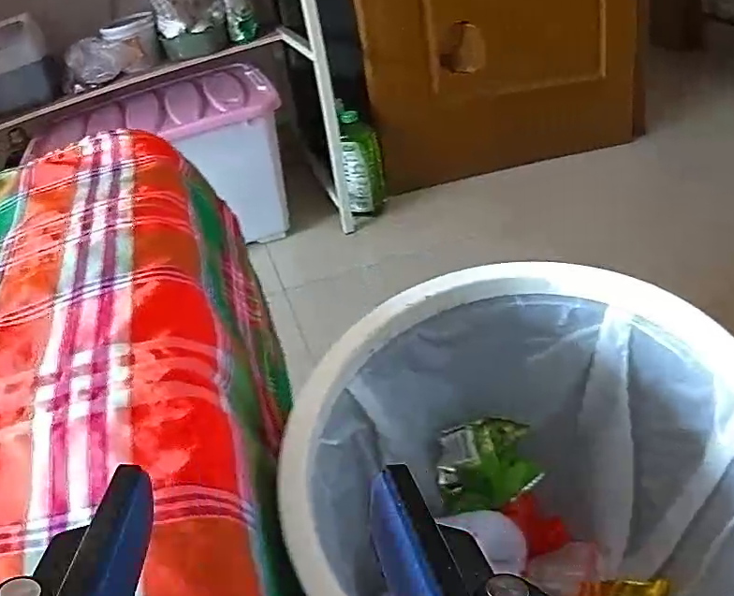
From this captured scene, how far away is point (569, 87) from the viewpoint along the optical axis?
131.0 cm

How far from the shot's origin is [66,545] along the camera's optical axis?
0.265 ft

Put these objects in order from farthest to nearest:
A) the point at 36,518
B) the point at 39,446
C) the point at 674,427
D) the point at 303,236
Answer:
the point at 303,236, the point at 674,427, the point at 39,446, the point at 36,518

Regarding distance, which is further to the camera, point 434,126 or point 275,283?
point 434,126

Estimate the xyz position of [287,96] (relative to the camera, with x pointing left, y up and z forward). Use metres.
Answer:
(0.183, 0.505, 1.375)

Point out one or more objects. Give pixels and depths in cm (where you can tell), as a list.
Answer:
- green packet [487, 454]: 31.7 cm
- yellow wrapper [623, 594]: 30.4 cm
- thin clear bag [637, 384]

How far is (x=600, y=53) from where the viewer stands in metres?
1.284

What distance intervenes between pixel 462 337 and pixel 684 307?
0.128m

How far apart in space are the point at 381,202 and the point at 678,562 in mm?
1064

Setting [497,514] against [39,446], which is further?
[497,514]

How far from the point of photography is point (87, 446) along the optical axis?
0.188 metres

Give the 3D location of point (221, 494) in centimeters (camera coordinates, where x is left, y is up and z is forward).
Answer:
(4.8, -6.6, 18.2)

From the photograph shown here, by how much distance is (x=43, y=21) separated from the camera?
107.9cm

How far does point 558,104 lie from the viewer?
1.327m

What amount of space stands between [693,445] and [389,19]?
1.042 metres

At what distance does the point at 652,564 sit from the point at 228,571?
0.282 meters

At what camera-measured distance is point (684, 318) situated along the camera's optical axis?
277mm

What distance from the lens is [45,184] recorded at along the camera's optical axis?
0.381 metres
